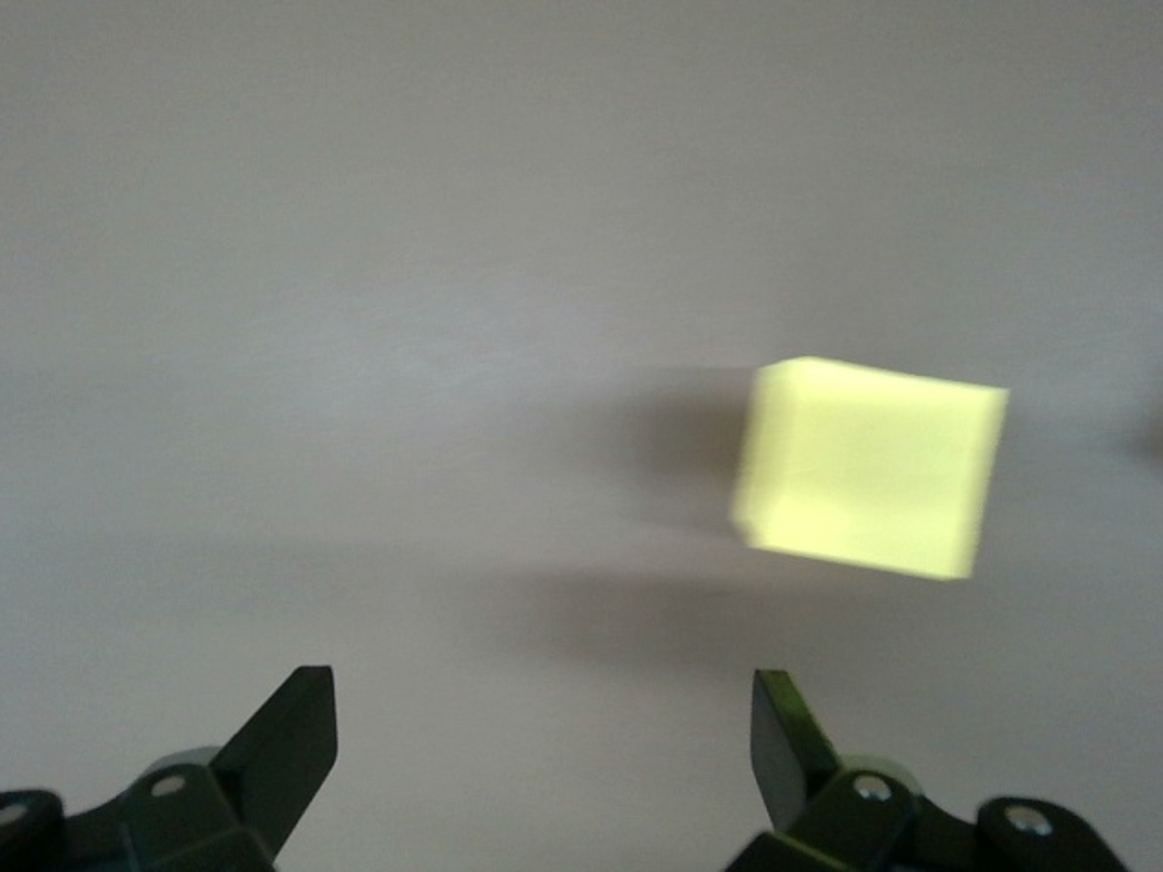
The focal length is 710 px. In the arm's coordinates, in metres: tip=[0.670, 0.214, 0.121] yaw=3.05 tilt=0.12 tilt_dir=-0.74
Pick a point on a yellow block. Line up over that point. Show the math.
Yellow block: at (865, 462)
Where the gripper would land: (592, 592)
Offset right in the image ≈ 0.091 m
Offset up in the image ≈ 0.054 m
Image right, in the arm's axes = (cos(yaw), sin(yaw)) = (cos(3.05), sin(3.05)) = (-0.996, 0.091)
Image up, in the arm's axes = (-sin(yaw), cos(yaw)) = (-0.091, -0.996)
Move = offset right × image right + offset up × image up = 0.091 × (-0.996, 0.091) + 0.054 × (-0.091, -0.996) = (-0.096, -0.046) m
Target = tip + move = (0.670, 0.214) + (-0.096, -0.046) = (0.574, 0.168) m
Distance to move = √((-0.096)² + (-0.046)²) = 0.106 m
Lined up already (within 0.02 m)? 0.106 ≥ 0.02, so no
